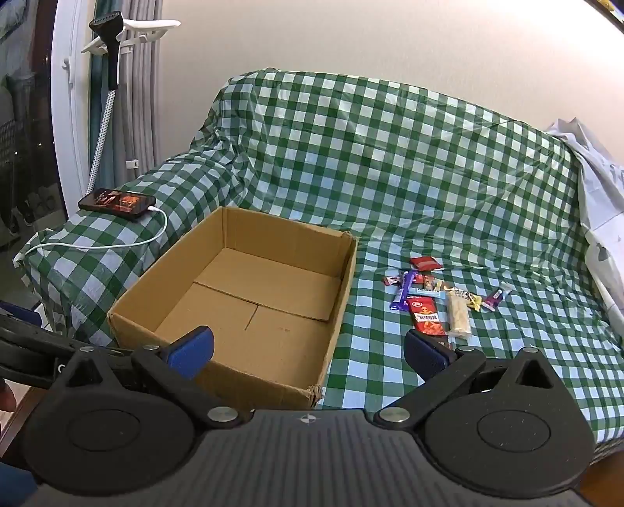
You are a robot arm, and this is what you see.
The depth of the spot at pixel column 454, row 275 is 68.4 centimetres.
The camera depth at the spot at pixel column 363, row 229 is 78.1 centimetres.
The photo places the spot at pixel column 438, row 324 at a depth of 53.4 centimetres.
Seen from the camera, the spot at pixel column 460, row 272 lies at a depth of 69.9 centimetres.
The photo places the spot at pixel column 298, row 381 at a depth of 38.7 centimetres.
